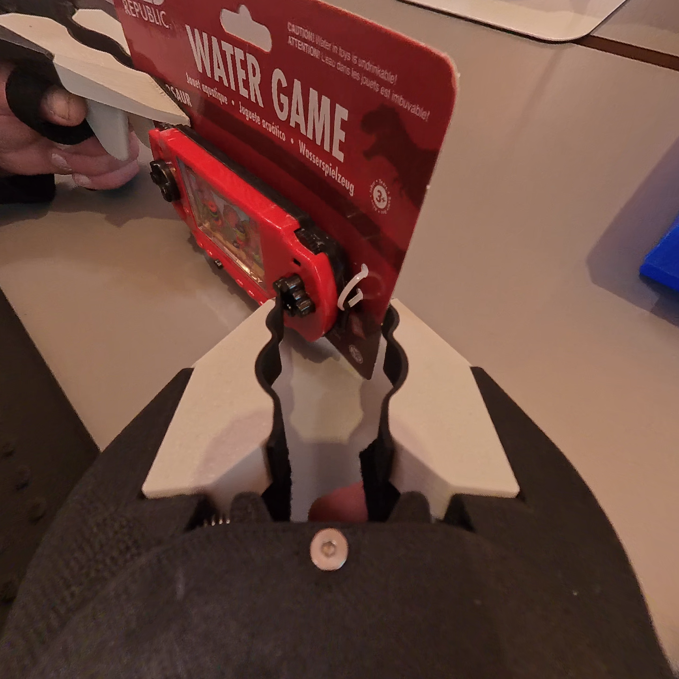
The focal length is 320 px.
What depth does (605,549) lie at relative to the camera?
0.182 feet

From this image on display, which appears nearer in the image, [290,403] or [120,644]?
[120,644]

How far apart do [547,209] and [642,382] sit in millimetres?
124

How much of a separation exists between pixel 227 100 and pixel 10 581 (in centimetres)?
24.0

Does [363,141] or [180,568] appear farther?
[363,141]

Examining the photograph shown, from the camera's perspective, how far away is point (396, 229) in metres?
0.104

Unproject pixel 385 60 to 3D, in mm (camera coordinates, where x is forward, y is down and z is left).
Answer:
(80, -73, -12)

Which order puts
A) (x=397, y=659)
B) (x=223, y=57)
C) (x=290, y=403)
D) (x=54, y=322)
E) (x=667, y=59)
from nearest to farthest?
(x=397, y=659) → (x=223, y=57) → (x=290, y=403) → (x=54, y=322) → (x=667, y=59)

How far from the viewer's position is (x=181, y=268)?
0.773 ft

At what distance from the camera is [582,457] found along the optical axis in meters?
0.161

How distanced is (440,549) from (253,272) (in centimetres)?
14.4

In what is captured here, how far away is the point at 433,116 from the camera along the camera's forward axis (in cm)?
7.8

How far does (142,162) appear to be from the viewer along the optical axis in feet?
0.950

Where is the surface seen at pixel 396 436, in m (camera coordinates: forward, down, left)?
(0.073, 0.022, -0.013)

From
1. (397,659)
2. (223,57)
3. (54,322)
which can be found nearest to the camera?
(397,659)

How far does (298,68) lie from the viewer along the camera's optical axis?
101 millimetres

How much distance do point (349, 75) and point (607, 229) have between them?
20.9 cm

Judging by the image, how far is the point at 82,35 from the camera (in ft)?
0.574

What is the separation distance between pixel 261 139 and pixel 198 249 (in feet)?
0.441

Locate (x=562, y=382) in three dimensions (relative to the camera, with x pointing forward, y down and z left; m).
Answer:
(0.176, 0.023, -0.120)

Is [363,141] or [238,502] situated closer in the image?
[238,502]

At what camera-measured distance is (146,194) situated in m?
0.272

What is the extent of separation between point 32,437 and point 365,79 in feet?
0.777
